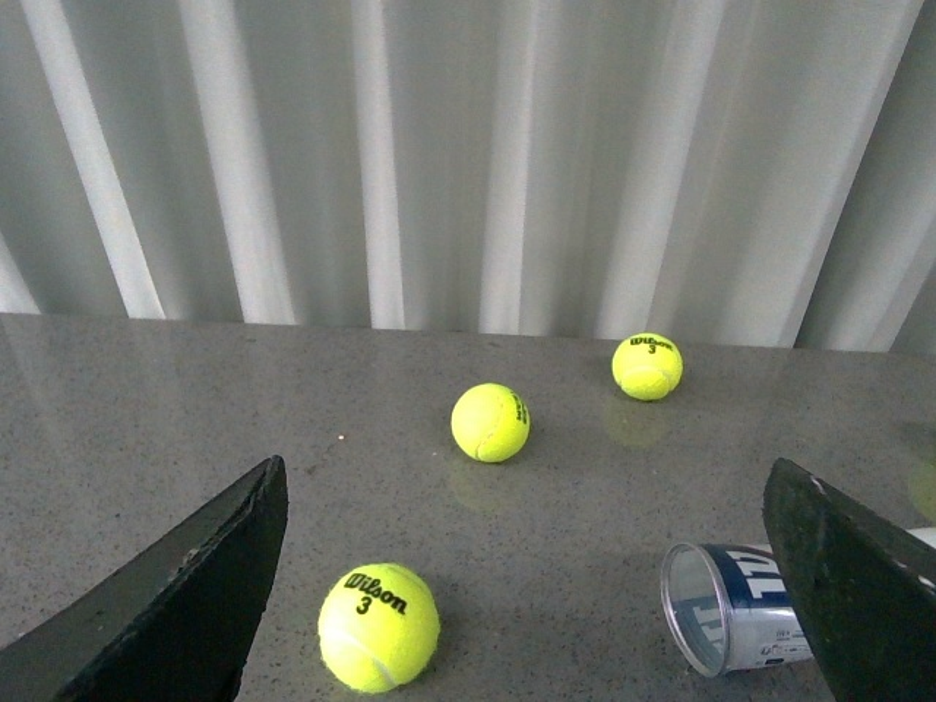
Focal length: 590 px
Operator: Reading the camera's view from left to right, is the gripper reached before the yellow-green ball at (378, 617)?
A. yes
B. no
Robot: B
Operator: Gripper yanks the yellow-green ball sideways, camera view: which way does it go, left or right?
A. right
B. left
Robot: A
